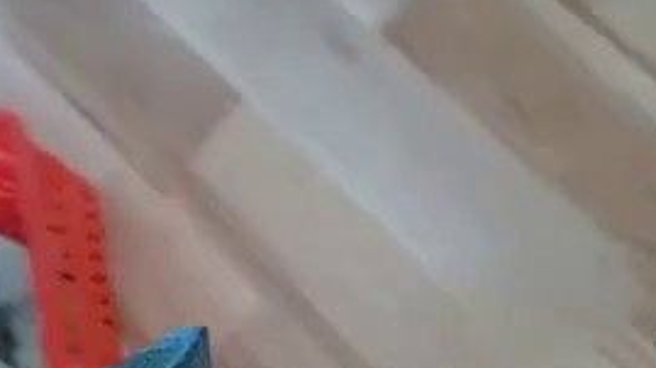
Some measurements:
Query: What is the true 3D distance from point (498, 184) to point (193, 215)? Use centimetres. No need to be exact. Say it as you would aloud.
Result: ten centimetres
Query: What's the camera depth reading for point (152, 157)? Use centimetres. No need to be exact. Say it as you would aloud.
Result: twenty-eight centimetres
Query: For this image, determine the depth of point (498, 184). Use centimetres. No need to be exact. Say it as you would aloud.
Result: twenty-four centimetres
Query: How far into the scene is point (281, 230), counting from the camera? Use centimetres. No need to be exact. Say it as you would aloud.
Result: twenty-six centimetres
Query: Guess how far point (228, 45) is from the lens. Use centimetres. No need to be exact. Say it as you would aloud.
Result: twenty-seven centimetres
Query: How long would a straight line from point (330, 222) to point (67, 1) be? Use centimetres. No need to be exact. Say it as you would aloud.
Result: thirteen centimetres
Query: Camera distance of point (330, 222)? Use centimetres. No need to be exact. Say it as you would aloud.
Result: twenty-six centimetres
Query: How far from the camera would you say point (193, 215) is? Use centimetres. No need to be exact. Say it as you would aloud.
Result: twenty-seven centimetres
